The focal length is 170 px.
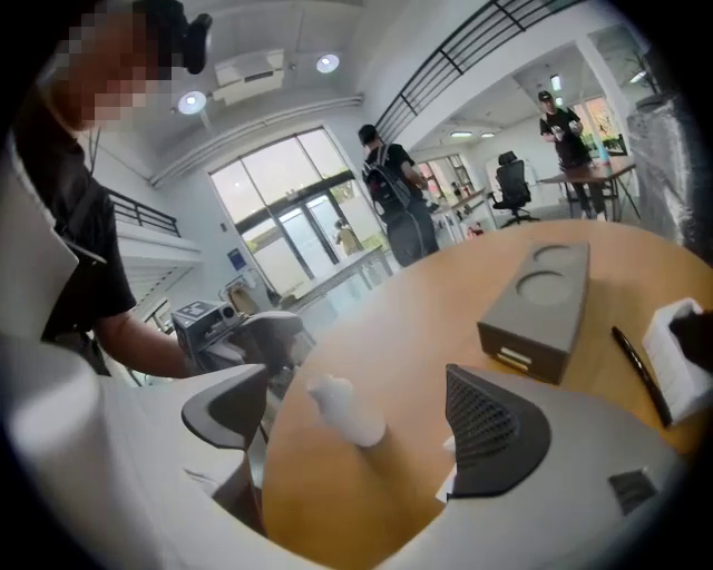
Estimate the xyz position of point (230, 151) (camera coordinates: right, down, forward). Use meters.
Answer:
(-4.222, -4.414, 3.962)

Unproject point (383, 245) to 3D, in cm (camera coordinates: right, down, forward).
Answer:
(114.5, -153.1, 668.1)

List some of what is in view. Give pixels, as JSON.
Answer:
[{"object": "white plastic bottle", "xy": [348, 414]}]

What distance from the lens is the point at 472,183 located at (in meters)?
7.849

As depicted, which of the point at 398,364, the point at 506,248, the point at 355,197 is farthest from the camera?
the point at 355,197

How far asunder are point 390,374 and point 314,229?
5840mm

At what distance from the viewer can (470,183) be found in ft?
26.083

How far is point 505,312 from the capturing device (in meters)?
0.235

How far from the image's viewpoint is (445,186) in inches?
296.39

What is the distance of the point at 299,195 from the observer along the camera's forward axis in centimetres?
530.2

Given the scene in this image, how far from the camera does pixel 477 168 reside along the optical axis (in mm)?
7488

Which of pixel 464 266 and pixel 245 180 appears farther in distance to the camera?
pixel 245 180

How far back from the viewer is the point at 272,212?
5.012 metres

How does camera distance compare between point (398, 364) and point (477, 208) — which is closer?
point (398, 364)

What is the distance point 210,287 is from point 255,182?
3755 millimetres

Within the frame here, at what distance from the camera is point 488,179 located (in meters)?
7.487

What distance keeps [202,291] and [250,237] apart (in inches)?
88.45

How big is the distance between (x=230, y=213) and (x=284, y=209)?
1.823 meters
